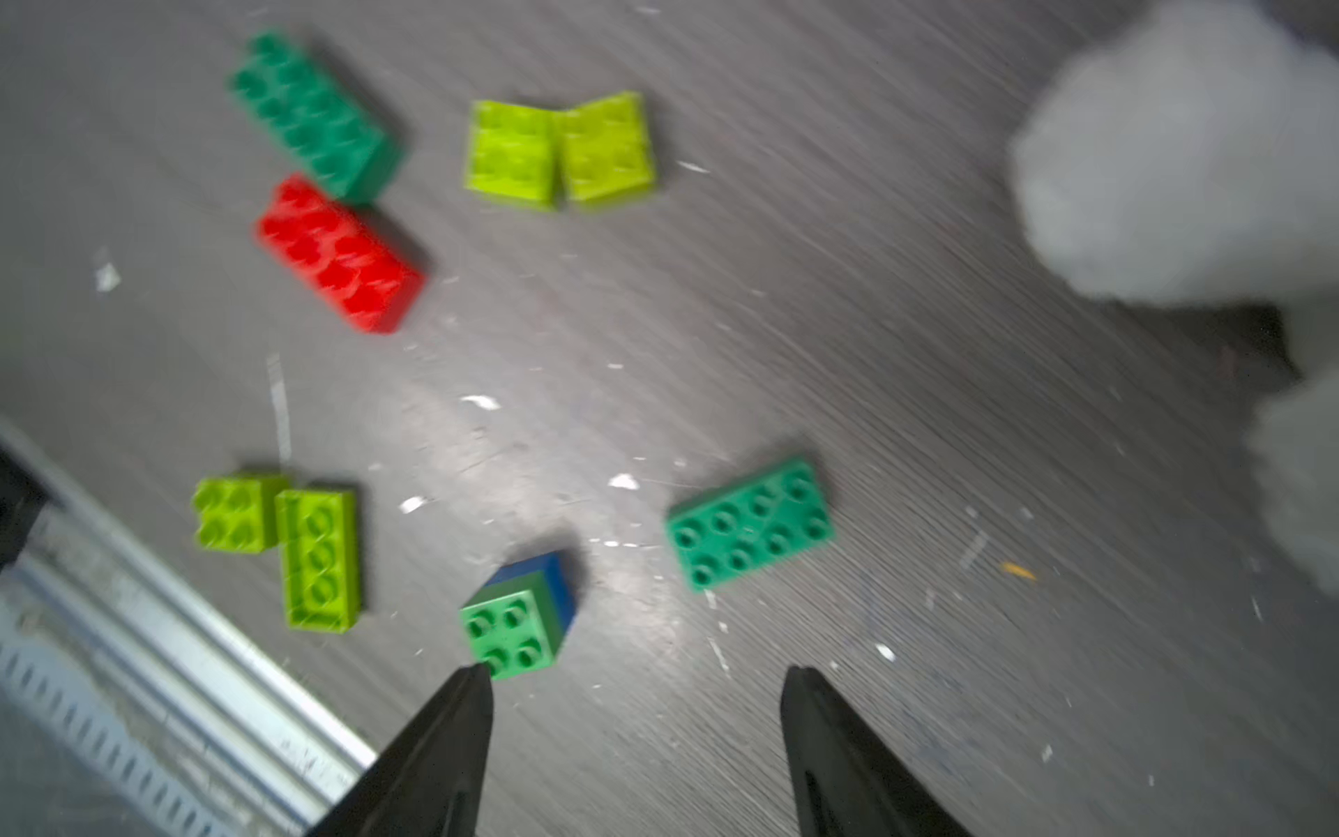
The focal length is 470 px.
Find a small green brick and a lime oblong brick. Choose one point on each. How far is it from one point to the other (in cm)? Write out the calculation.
Small green brick: at (760, 521), depth ≈ 19.1 cm
Lime oblong brick: at (318, 527), depth ≈ 23.0 cm
Offset in the image plane ≈ 20.7 cm
Depth offset = 23.0 − 19.1 = 3.9 cm
Total distance = √(offset in the image plane² + depth offset²) = √(20.7² + 3.9²) = 21.1 cm
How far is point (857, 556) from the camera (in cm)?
20.7
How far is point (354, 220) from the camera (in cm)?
21.7
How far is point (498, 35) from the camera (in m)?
0.200
